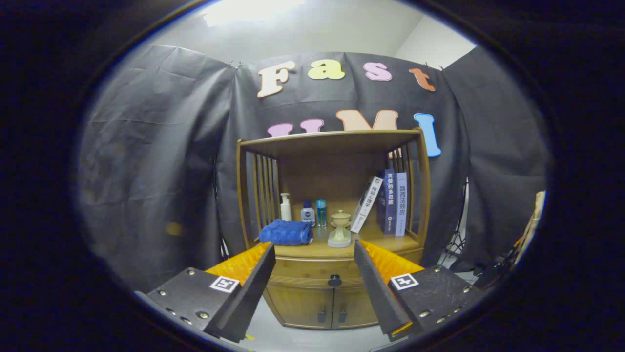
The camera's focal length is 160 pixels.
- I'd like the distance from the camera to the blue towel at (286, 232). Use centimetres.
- 48.7 centimetres
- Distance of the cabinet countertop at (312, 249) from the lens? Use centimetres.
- 46.1 centimetres
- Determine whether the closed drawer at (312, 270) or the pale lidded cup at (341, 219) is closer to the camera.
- the closed drawer
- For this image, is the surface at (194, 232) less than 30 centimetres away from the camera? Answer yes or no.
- no
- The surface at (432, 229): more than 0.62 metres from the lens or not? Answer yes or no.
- yes
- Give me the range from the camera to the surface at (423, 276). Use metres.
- 0.061 metres
